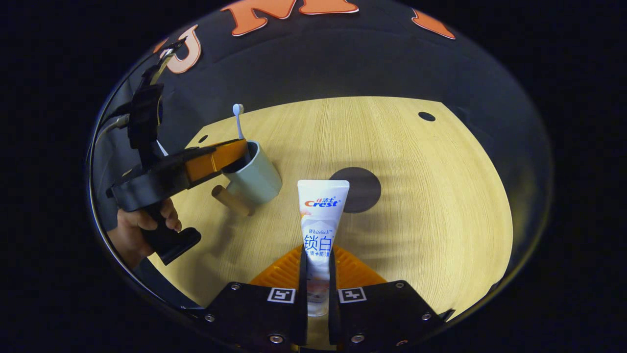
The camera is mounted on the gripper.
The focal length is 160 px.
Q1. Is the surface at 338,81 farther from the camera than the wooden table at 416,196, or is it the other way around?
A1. The surface at 338,81

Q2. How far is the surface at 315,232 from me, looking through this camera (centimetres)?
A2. 11.8 centimetres

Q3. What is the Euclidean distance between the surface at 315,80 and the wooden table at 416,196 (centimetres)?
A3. 52.2 centimetres

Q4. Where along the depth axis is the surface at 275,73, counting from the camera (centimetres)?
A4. 43.5 centimetres

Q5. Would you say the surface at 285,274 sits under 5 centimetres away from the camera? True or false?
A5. False

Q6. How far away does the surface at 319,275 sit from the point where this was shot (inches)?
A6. 4.2 inches

